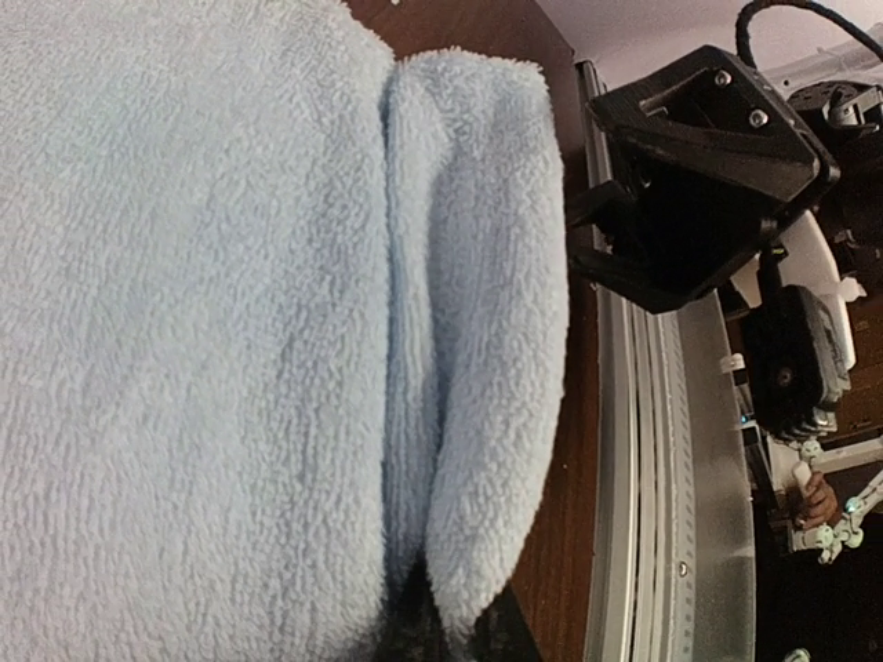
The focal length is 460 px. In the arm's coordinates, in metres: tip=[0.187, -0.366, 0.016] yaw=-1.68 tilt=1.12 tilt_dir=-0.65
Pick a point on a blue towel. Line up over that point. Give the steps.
Blue towel: at (283, 288)
Spot straight below the gripper: (444, 585)
Error right in the image ≈ -0.049 m
Error up in the image ≈ 0.053 m
Image right, in the arm's axes = (cos(yaw), sin(yaw)) = (cos(-1.68), sin(-1.68)) = (-0.109, -0.994)
Image up, in the arm's axes = (-sin(yaw), cos(yaw)) = (0.994, -0.109)
Move = error right × image right + error up × image up = -0.049 × (-0.109, -0.994) + 0.053 × (0.994, -0.109) = (0.058, 0.043) m
New position = tip + move = (0.187, -0.366) + (0.058, 0.043) = (0.245, -0.323) m
Length of the move = √(0.058² + 0.043²) = 0.072 m
Lined up before the move (within 0.02 m)? 0.072 ≥ 0.02, so no
